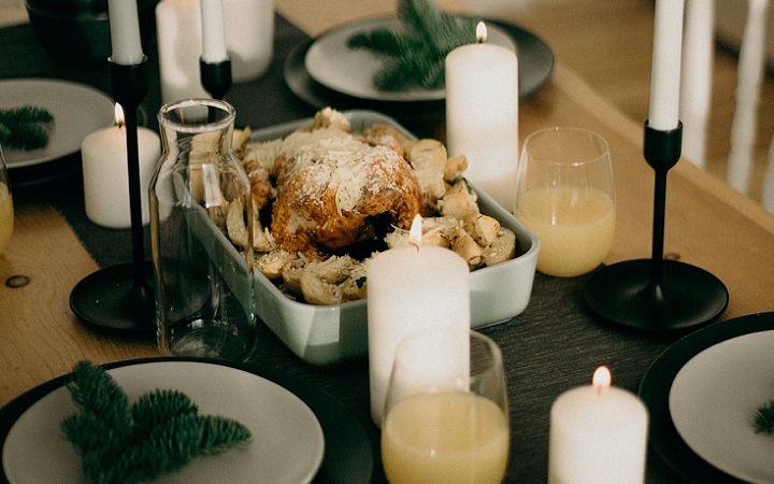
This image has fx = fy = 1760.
<question>length the black candle holder seen at <124, 280> please</question>
<answer>0.21 m</answer>
<question>Depth estimate for the glass of juice seen at <567, 198>, please.</question>
<answer>1.40 m</answer>
<question>Figure out the length of the glass of juice seen at <567, 198>.</question>
<answer>0.12 m</answer>
<question>Would a 0.03 m slot accommodate the glass of juice seen at <567, 198> widthwise?</question>
<answer>no</answer>
<question>Longest side of the white ceramic plate seen at <367, 63> — how long?</question>
<answer>0.21 m</answer>
<question>What's the z-distance of the black candle holder seen at <124, 280> from the camera?</question>
<answer>1.41 m</answer>
